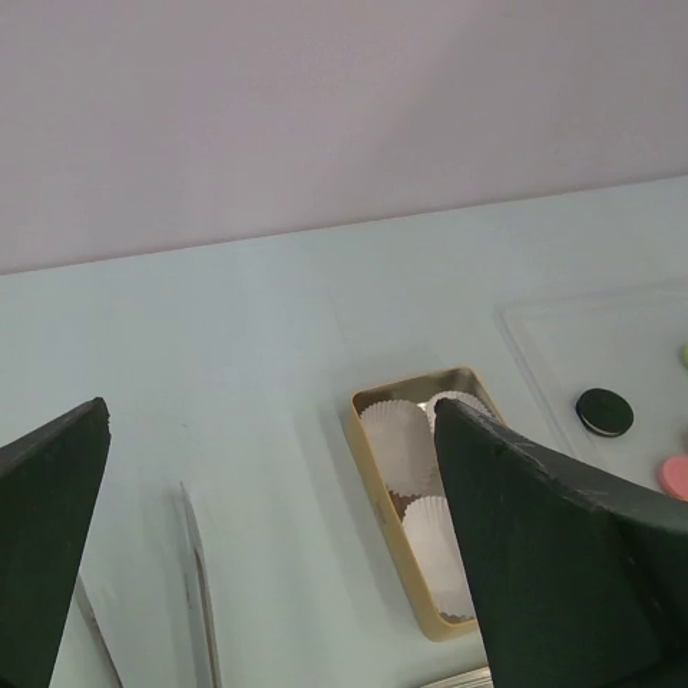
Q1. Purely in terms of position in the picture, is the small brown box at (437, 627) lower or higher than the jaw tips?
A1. lower

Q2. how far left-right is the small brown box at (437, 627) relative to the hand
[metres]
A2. right 0.110 meters

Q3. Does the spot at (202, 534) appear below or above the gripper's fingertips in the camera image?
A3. below

